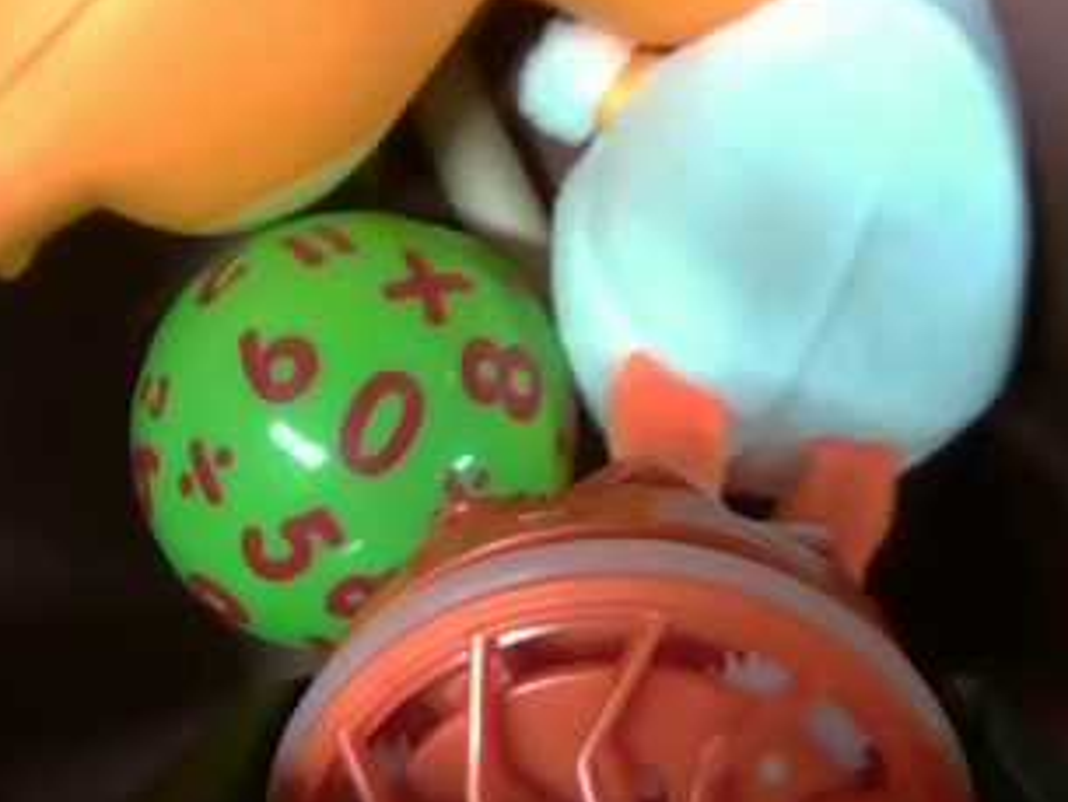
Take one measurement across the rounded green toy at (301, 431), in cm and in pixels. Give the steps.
Actual span ≈ 6.0 cm
Edges: (155, 532), (519, 282)
Span in pixels = √((519 - 155)² + (532 - 282)²) = 442 px
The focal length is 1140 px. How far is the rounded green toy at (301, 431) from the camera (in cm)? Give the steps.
Depth = focal length · actual span / span in pixels = 1140 · 6.0 / 442 = 15.5 cm
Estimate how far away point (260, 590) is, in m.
0.148
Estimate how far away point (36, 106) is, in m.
0.137
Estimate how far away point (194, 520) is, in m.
0.148
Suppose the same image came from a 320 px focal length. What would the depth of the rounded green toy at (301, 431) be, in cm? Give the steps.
Depth = focal length · actual span / span in pixels = 320 · 6.0 / 442 = 4.3 cm
